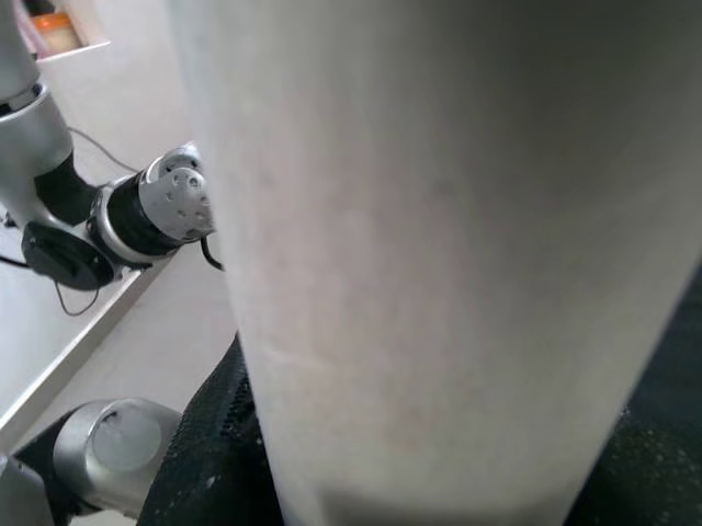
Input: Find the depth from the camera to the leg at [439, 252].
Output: In this image, the depth of the leg at [439, 252] is roughly 46 millimeters.
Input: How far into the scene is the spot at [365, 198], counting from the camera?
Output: The depth of the spot at [365, 198] is 45 millimeters.
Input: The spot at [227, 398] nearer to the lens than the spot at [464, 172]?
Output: No.
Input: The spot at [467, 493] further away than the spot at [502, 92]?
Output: Yes.
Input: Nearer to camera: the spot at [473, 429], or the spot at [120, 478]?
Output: Out of the spot at [473, 429] and the spot at [120, 478], closest to the camera is the spot at [473, 429].
